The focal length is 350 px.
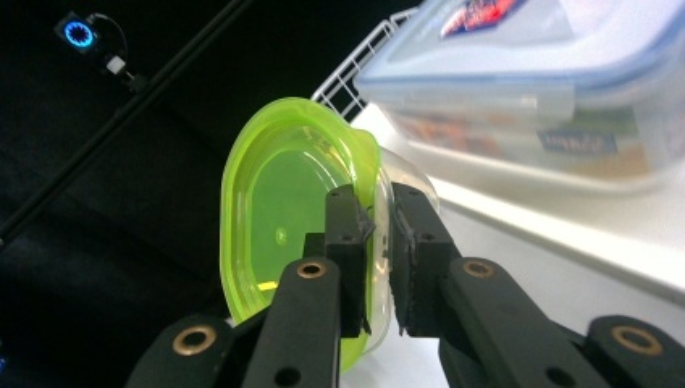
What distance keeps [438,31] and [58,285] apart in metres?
1.286

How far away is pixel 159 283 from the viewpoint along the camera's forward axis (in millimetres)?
1194

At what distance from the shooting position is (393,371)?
0.394m

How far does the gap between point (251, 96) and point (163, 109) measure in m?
0.278

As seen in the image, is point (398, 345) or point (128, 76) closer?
point (398, 345)

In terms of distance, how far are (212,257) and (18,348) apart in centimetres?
59.0

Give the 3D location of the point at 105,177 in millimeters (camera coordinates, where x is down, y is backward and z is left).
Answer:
(-49, -1042, 705)

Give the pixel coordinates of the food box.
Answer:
(533, 73)

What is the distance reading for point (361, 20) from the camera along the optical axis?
1.275 m

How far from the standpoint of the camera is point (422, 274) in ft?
0.250

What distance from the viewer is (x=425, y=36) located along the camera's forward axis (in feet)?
0.773

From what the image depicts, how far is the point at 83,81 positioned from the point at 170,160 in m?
0.311

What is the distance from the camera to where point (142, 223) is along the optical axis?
3.702 feet

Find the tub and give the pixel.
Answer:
(291, 219)

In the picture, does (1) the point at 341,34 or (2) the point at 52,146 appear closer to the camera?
(2) the point at 52,146

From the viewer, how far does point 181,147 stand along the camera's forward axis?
114.8cm

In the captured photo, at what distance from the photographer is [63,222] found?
3.325 feet

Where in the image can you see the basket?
(348, 86)

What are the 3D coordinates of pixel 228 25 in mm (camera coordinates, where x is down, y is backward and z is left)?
(-524, -1087, 352)

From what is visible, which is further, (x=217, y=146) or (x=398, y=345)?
(x=217, y=146)
